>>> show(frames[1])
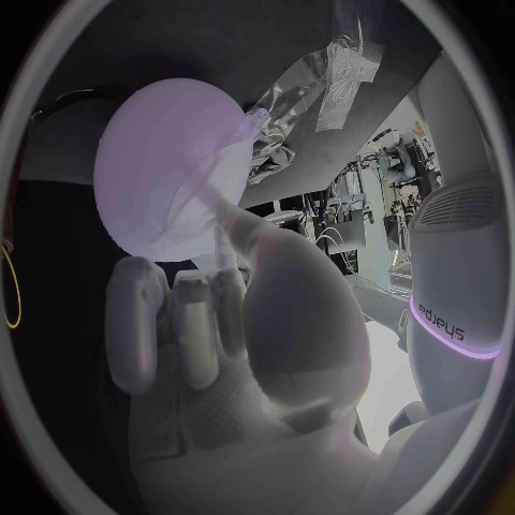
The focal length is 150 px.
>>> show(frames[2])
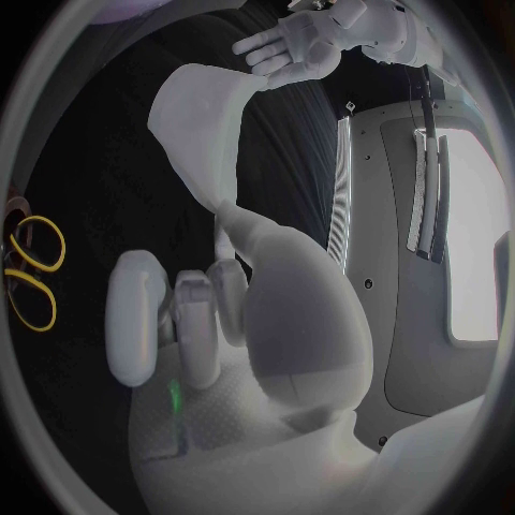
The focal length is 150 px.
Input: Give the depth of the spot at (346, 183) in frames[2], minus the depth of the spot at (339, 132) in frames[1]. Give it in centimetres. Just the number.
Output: 124.6
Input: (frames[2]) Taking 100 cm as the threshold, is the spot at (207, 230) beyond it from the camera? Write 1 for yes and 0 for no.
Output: 0
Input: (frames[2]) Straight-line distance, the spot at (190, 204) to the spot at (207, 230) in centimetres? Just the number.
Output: 11.0
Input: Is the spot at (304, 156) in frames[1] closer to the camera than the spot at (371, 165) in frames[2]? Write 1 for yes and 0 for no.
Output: 1
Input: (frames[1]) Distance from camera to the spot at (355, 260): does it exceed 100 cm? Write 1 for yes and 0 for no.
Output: 1
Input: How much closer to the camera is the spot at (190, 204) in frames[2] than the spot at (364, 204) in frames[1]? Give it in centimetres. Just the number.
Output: 68.7
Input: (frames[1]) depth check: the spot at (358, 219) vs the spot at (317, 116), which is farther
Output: spot at (358, 219)
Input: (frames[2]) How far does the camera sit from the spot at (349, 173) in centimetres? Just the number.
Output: 151.8
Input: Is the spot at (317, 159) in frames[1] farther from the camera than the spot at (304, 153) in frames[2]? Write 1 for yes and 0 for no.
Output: 0
